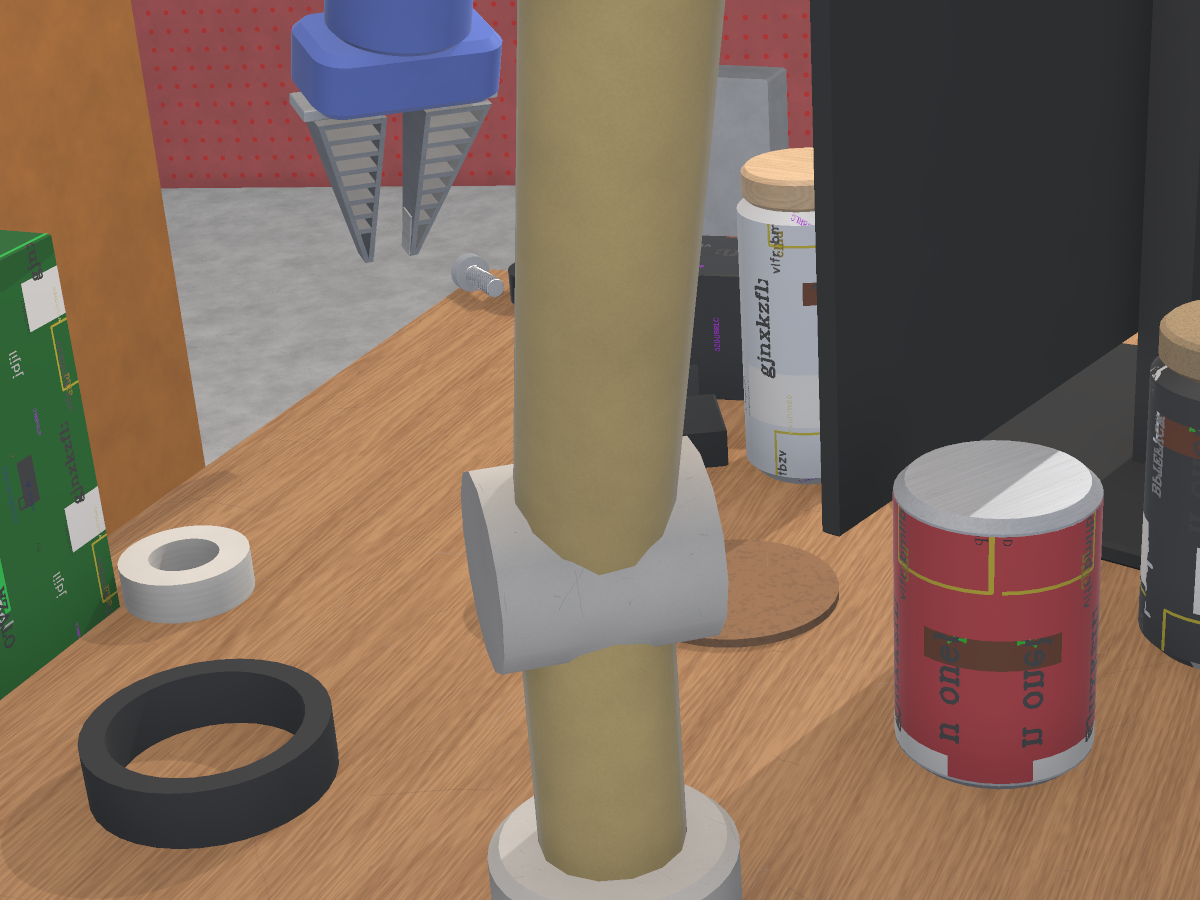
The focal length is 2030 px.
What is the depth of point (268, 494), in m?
1.02
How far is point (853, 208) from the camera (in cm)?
72.8
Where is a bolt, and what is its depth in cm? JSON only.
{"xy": [475, 275], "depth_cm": 125.5}
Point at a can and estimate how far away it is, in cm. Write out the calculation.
Position in the image: (996, 612)
Opposite edges: (998, 440), (998, 788)
Apparent size = 788 - 440 = 348 px
Real size ≈ 12.7 cm
Distance = focal length * real size / apparent size = 2030 * 12.7 / 348 = 74.1 cm
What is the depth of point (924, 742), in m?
0.74
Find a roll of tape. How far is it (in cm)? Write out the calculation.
Position in the image: (219, 796)
Opposite edges: (84, 778), (334, 728)
Apparent size = sqrt((334 - 84)^2 + (778 - 728)^2) = 255 px
Real size ≈ 9.3 cm
Distance = focal length * real size / apparent size = 2030 * 9.3 / 255 = 74.0 cm
